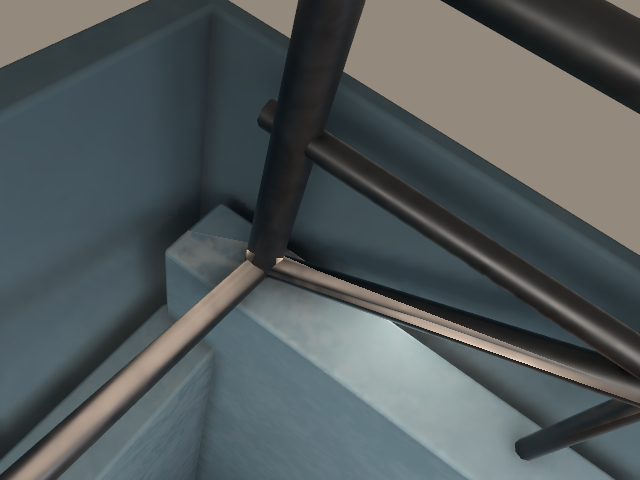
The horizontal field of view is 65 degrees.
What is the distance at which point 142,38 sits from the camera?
2.170ft

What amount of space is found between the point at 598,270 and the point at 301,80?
455mm

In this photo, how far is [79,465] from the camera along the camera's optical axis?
0.891 m

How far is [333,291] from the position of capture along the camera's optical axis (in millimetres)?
814

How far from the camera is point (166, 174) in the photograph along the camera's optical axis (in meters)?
0.909

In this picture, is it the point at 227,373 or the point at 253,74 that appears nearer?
the point at 253,74

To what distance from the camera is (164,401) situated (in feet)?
3.231

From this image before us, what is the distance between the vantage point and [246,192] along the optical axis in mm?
989

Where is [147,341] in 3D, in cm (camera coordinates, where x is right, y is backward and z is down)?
(-36.0, -104.3, 21.2)

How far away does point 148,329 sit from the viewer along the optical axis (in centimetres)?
105.8

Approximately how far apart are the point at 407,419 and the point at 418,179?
0.392 meters

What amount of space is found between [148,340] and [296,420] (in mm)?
354

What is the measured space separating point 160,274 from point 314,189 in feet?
1.607

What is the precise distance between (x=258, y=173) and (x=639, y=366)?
2.150 feet

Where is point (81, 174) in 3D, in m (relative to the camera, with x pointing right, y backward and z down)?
(-0.338, -0.707, -0.093)

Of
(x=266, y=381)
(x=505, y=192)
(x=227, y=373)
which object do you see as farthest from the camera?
(x=227, y=373)

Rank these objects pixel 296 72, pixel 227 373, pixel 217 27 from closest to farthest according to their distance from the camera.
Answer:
pixel 296 72, pixel 217 27, pixel 227 373

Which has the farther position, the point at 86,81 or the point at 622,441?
the point at 622,441

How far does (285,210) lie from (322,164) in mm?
126

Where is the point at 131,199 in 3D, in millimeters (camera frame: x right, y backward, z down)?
(-324, -858, -70)

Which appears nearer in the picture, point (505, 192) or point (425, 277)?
point (505, 192)

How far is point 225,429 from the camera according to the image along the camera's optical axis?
1.441 metres

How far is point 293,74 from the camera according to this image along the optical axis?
1.827 feet
